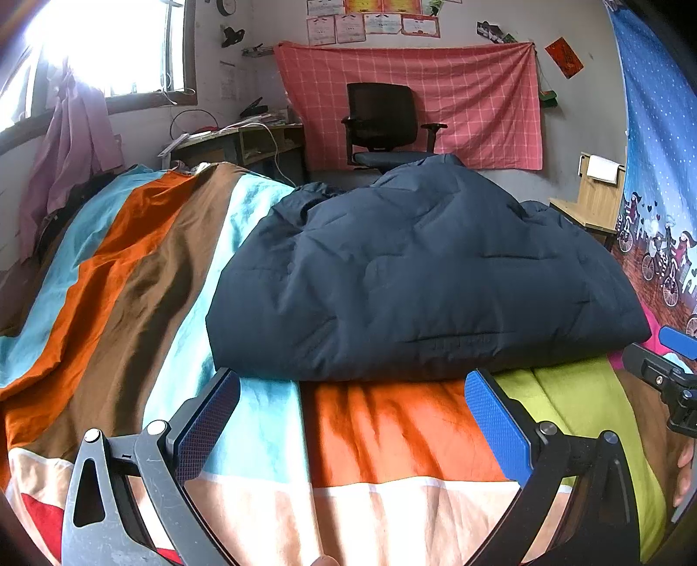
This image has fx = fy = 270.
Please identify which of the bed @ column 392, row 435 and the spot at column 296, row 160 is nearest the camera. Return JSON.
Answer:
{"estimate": "bed @ column 392, row 435"}
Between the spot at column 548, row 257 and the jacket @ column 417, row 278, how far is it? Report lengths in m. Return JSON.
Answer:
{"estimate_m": 0.127}
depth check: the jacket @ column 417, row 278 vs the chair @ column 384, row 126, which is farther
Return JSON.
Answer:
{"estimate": "chair"}
